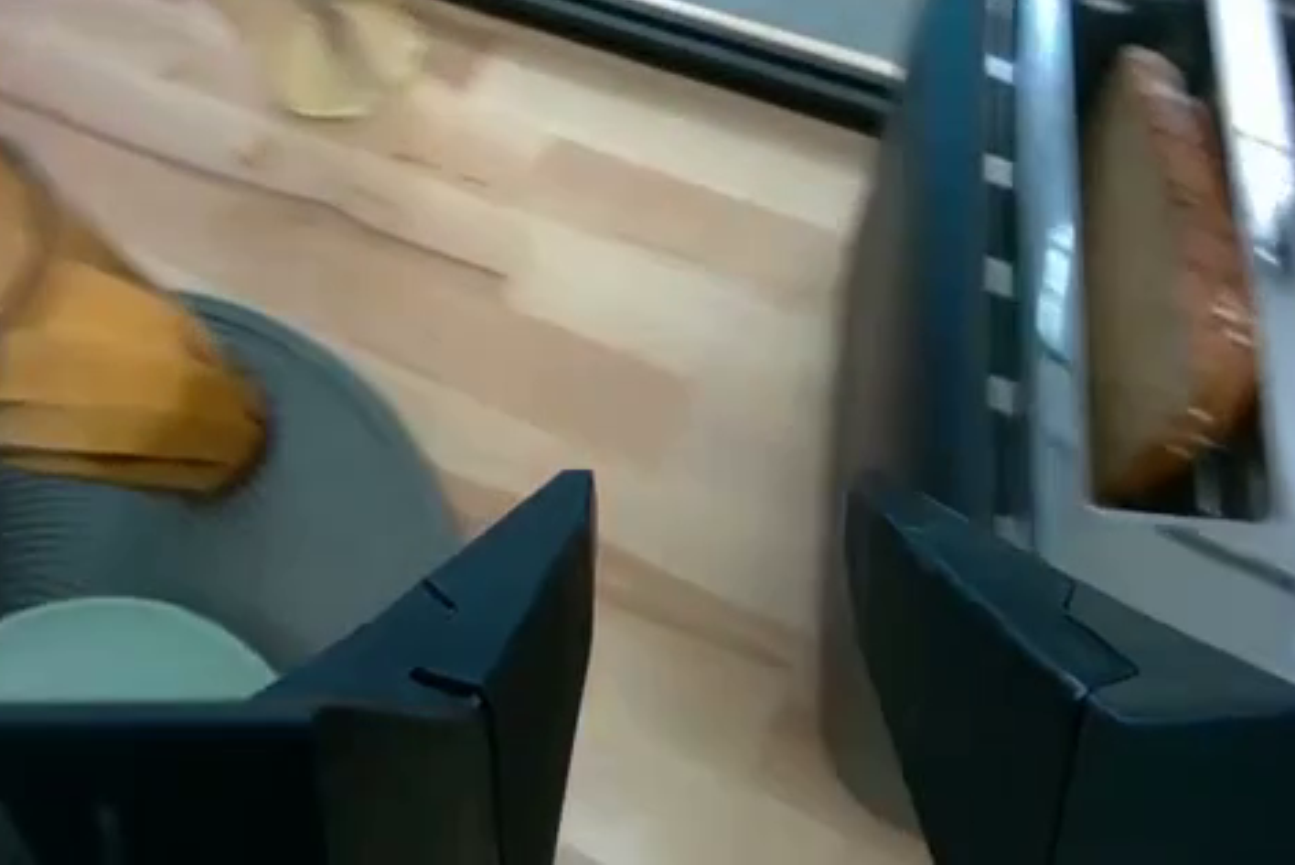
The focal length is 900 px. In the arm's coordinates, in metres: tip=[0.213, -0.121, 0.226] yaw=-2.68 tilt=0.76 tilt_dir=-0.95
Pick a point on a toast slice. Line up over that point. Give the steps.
Toast slice: pixel (1170, 262)
Going straight down, the gripper lands at: (783, 667)
Offset right in the image ≈ 0.084 m
Offset up in the image ≈ 0.066 m
Image right, in the arm's axes = (cos(yaw), sin(yaw)) = (cos(-2.68), sin(-2.68)) = (-0.895, -0.445)
Image up, in the arm's axes = (-sin(yaw), cos(yaw)) = (0.445, -0.895)
Move = offset right × image right + offset up × image up = 0.084 × (-0.895, -0.445) + 0.066 × (0.445, -0.895) = (-0.046, -0.096) m
Target = tip + move = (0.213, -0.121) + (-0.046, -0.096) = (0.167, -0.217) m
Length of the move = √((-0.046)² + (-0.096)²) = 0.106 m
Lined up before moving (within 0.02 m)? 0.106 ≥ 0.02, so no
